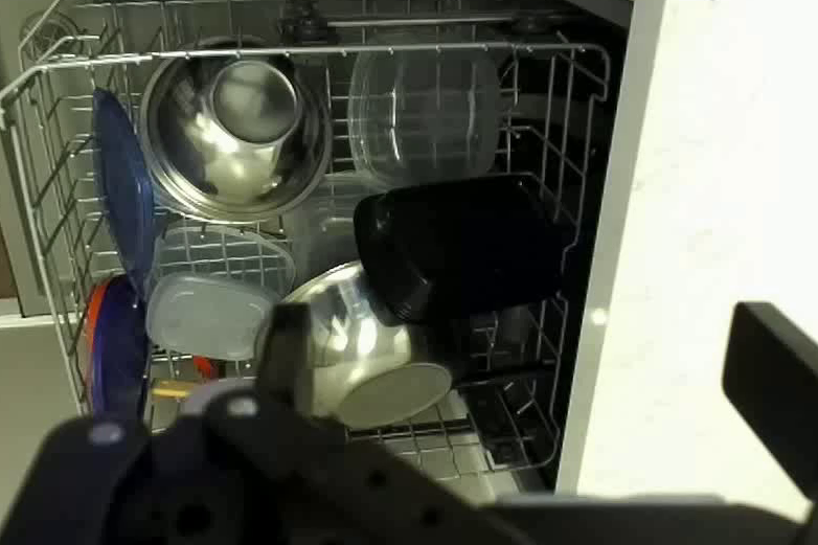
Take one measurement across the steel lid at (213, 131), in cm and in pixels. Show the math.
Physical size ≈ 18.0 cm
Opposite edges: (145, 131), (331, 131)
Size in pixels = 331 − 145 = 186 px
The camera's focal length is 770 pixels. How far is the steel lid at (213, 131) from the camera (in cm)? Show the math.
Depth = focal length × physical size ÷ size in pixels = 770 × 18.0 ÷ 186 = 74.5 cm
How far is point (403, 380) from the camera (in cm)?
84.6
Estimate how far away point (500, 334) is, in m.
0.992
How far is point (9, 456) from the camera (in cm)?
114.9
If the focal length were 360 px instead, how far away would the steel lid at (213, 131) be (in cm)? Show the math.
Depth = focal length × physical size ÷ size in pixels = 360 × 18.0 ÷ 186 = 34.8 cm
